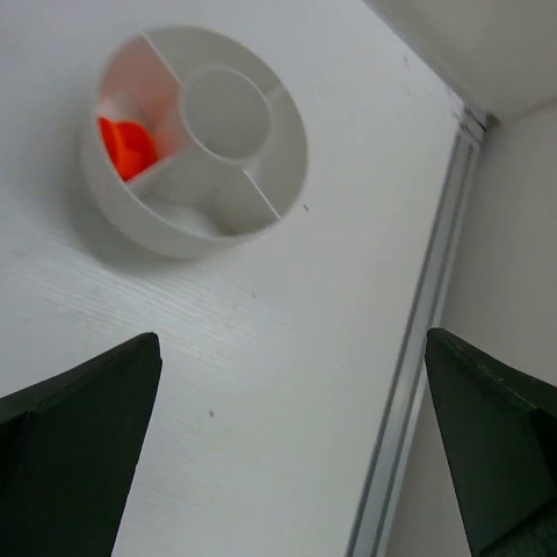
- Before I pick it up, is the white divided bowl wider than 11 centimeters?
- yes
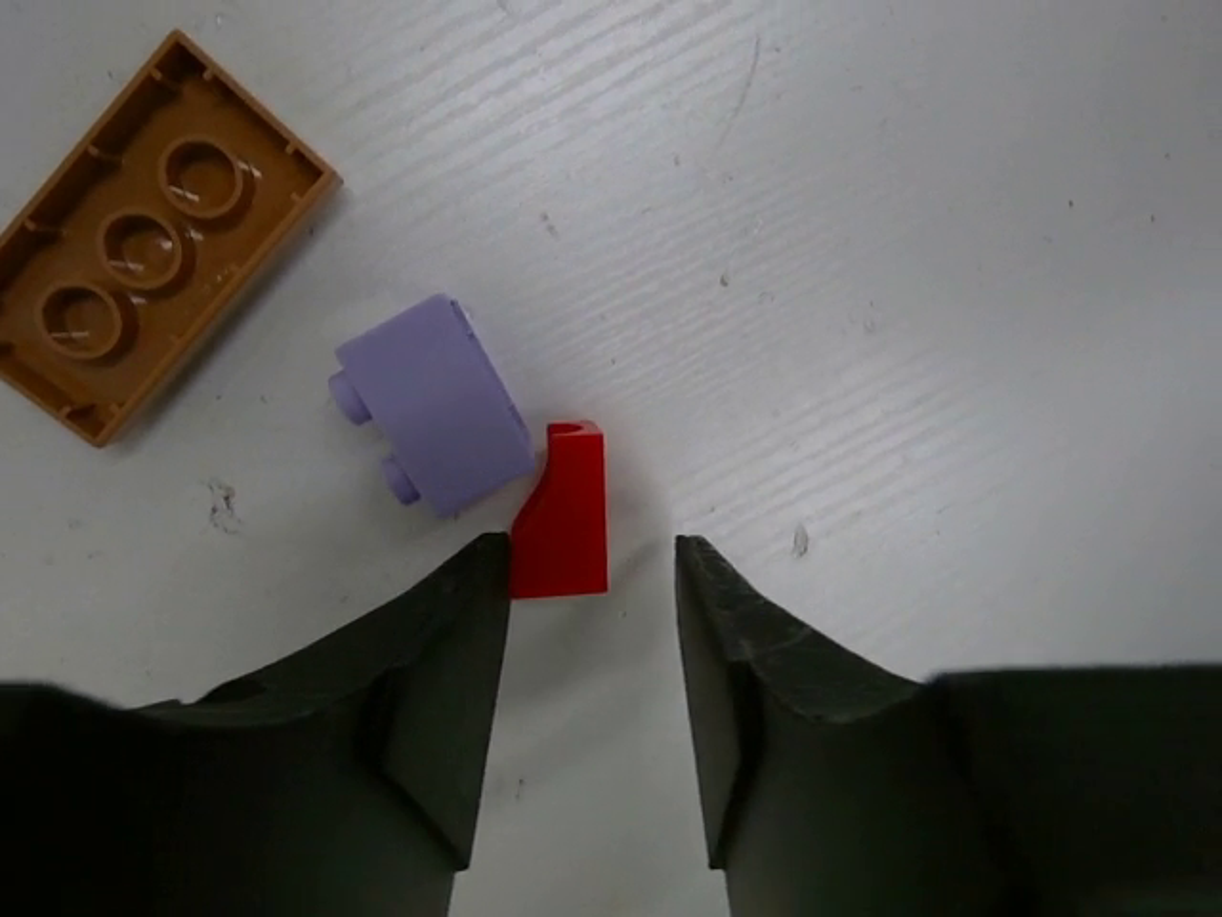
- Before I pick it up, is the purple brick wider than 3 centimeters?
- no
